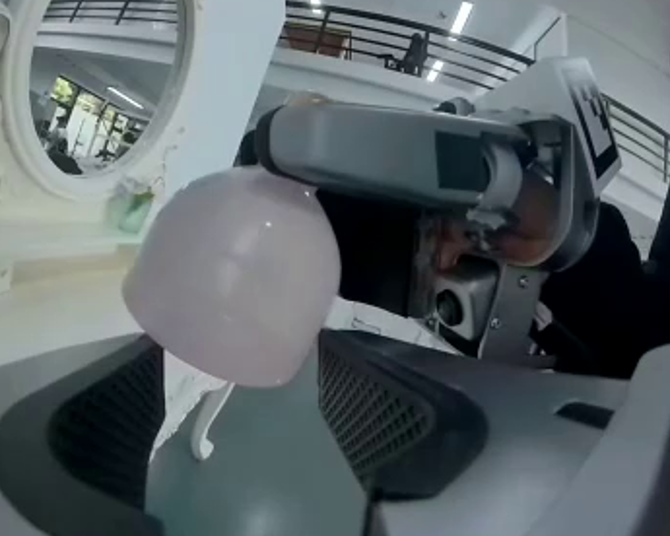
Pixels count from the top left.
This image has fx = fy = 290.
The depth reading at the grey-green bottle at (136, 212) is 23.3 in.
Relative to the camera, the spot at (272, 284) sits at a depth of 3.4 in.
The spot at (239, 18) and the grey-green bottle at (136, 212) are 30.4 in apart.
